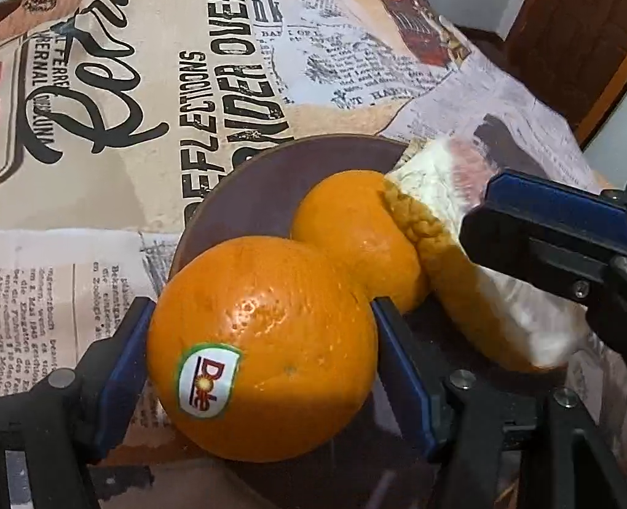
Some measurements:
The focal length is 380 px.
Estimate how far from the lens the plate near 258,180 is. (in cm) Roughly is fine. Format: JSON
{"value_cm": 17}
please estimate depth for the wedge near 479,296
(in cm) Roughly is fine. Format: JSON
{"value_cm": 12}
Is point 214,466 nearer the camera than point 83,231, or is it the reverse? Format: JSON
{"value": "point 214,466"}
If I'm looking through this camera, how far away is point 142,460? (in cm) Roughly is fine. Format: JSON
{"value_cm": 11}
Give an estimate of the distance between the plate near 258,180 and the wedge near 479,296. (in cm) Roughly is fine. Format: JSON
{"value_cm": 11}
